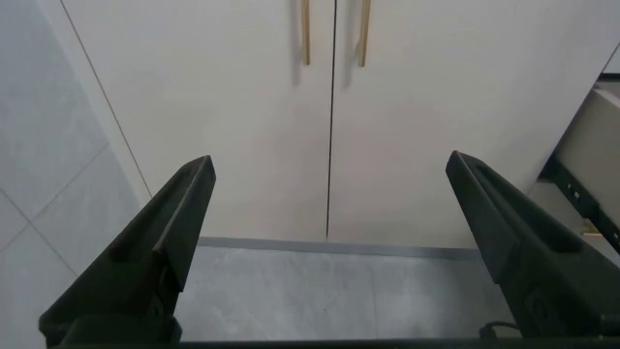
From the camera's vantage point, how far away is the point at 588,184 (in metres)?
0.482

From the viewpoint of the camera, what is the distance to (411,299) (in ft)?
2.498

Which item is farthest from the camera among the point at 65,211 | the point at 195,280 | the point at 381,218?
the point at 195,280

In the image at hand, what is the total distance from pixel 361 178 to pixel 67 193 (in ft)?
1.750

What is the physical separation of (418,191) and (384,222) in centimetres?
11.5

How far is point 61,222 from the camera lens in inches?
20.59

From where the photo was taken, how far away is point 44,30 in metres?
0.468

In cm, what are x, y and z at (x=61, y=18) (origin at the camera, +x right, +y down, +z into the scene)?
(-38.0, -25.3, 47.0)

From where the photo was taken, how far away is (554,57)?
44.5 centimetres

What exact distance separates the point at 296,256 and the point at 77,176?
544 millimetres

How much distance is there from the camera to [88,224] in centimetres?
57.9

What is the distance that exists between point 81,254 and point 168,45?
1.344 feet

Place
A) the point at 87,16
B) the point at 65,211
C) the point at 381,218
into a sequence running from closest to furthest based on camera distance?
the point at 87,16 → the point at 65,211 → the point at 381,218

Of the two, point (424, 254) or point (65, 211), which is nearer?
point (65, 211)

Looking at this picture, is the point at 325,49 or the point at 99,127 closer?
the point at 325,49

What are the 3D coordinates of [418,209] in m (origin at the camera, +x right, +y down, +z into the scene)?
(0.241, 0.060, 0.674)

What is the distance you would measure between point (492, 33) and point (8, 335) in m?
0.820

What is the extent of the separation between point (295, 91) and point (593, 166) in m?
0.483

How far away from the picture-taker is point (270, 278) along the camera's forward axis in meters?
0.820

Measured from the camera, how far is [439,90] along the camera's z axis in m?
0.496

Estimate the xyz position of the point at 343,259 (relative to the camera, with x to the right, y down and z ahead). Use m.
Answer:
(0.098, 0.213, 0.861)

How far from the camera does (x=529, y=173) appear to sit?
58.2 centimetres

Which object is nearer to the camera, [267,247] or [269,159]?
[269,159]
